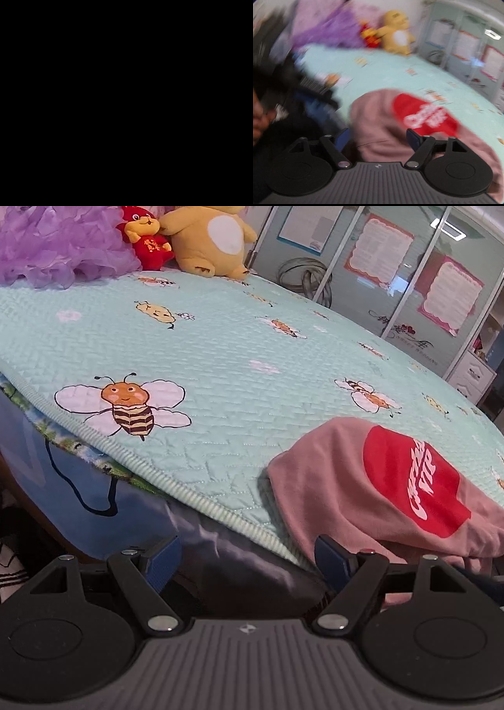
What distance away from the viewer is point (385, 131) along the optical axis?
0.245 metres

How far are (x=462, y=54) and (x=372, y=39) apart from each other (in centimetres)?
197.1

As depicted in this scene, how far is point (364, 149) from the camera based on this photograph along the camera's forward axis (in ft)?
0.695

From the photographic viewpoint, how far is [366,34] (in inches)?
40.42

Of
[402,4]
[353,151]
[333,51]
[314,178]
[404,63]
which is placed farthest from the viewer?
[402,4]

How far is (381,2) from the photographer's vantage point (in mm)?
1167

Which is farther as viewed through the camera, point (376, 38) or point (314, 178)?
point (376, 38)

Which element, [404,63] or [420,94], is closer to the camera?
[420,94]

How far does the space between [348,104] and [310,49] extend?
0.602m

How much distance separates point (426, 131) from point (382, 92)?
0.516 feet

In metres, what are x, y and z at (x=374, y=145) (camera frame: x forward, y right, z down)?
(0.214, -0.009, 0.081)

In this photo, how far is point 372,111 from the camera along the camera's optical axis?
0.914 ft

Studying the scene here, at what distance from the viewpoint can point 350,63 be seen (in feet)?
1.993

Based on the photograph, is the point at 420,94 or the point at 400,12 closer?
the point at 420,94

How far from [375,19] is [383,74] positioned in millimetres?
1022

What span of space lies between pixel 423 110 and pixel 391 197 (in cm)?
29.2

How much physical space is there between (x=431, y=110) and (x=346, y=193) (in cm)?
32.6

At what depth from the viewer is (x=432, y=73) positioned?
100.1 centimetres

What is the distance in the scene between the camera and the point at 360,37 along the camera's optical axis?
3.285 feet

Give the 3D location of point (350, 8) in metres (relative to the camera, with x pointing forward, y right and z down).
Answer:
(0.868, -0.294, -0.954)

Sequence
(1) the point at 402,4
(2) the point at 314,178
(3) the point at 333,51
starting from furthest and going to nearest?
(1) the point at 402,4 → (3) the point at 333,51 → (2) the point at 314,178

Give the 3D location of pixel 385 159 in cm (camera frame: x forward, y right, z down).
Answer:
(20.2, 1.1, 10.6)

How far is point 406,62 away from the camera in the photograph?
1.050 m
